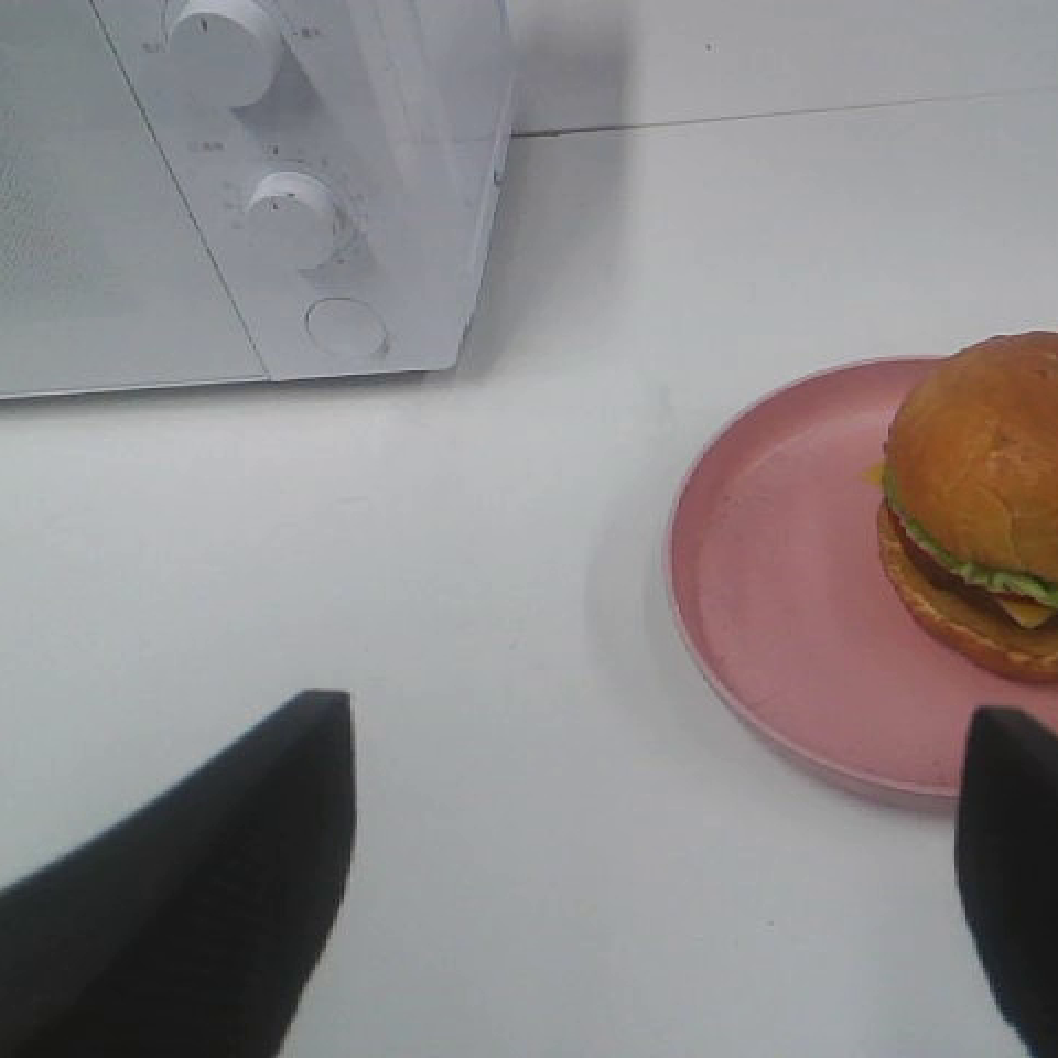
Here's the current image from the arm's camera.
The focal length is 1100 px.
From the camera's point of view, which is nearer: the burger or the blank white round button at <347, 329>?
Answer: The closer one is the burger.
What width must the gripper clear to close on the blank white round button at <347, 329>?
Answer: roughly 3.7 cm
